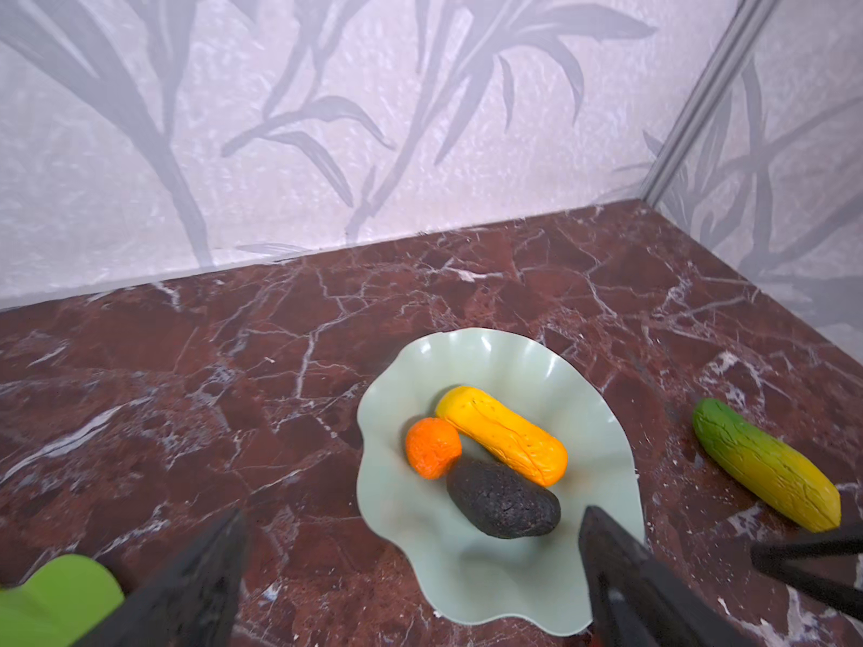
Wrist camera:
Query: If this photo were rotated a quarter turn anticlockwise, which part would the green shovel end up in, top or bottom?
Result: bottom
Query: If this photo were rotated 90 degrees clockwise, would the elongated yellow-orange fruit near (513,439) be above or below the green shovel?
Result: below
Query: Reading the photo row by row from the top, which of the dark avocado or the green shovel would you reach first?
Result: the dark avocado
